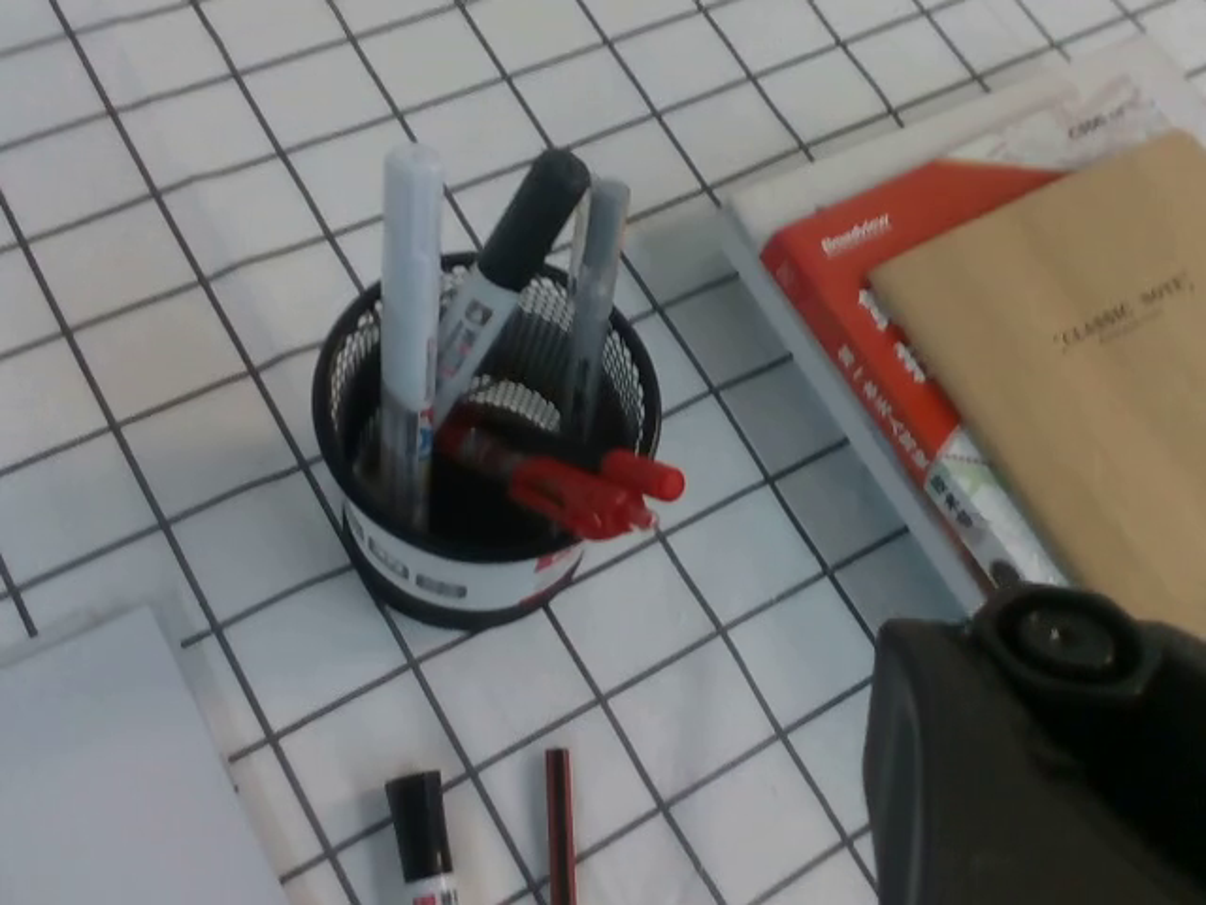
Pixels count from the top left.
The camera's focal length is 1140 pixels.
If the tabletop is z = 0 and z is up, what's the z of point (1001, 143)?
It's 4.6cm up.
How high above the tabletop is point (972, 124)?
Its height is 3.9cm.
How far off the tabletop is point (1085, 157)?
Its height is 5.1cm.
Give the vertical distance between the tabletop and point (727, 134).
Its height is 0.0cm.
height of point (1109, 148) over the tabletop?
Its height is 5.0cm.
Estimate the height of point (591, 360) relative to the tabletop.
Its height is 9.3cm.
